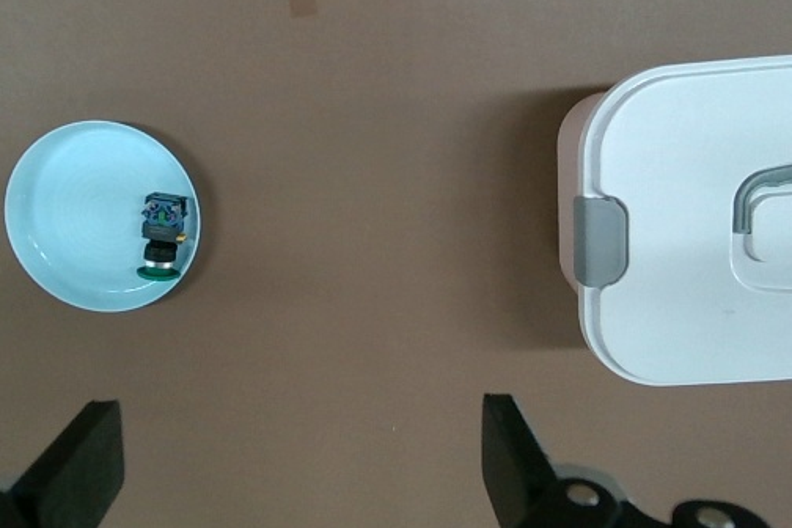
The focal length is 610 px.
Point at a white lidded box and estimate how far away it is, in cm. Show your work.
Location: (715, 217)
Edge pixels: (700, 63), (700, 384)
Span in pixels = 384 - 63 = 321 px
Physical span ≈ 23.6 cm
Depth = focal length · physical span / span in pixels = 610 · 23.6 / 321 = 44.8 cm
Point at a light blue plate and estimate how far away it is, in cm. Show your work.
Location: (73, 217)
Edge pixels: (5, 216), (201, 216)
Span in pixels = 201 - 5 = 196 px
Physical span ≈ 18.4 cm
Depth = focal length · physical span / span in pixels = 610 · 18.4 / 196 = 57.3 cm
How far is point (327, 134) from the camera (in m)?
0.572
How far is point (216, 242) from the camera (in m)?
0.591
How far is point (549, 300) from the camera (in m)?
0.599
